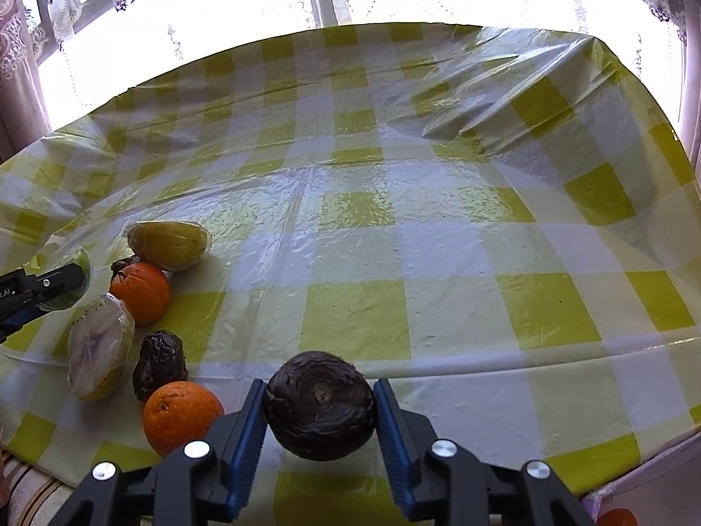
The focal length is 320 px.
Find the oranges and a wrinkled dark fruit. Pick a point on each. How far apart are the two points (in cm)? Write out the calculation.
Oranges: at (183, 415), depth ≈ 11.6 cm
Wrinkled dark fruit: at (320, 412), depth ≈ 10.6 cm
Difference in the image plane ≈ 5.6 cm
Depth difference = 11.6 − 10.6 = 1.0 cm
Distance = √(difference in the image plane² + depth difference²) = √(5.6² + 1.0²) = 5.7 cm
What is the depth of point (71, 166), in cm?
41.9
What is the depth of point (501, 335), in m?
0.146
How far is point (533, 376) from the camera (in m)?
0.127
